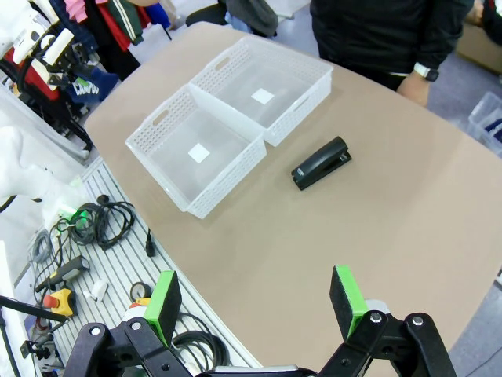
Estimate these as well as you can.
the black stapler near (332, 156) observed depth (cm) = 49.3
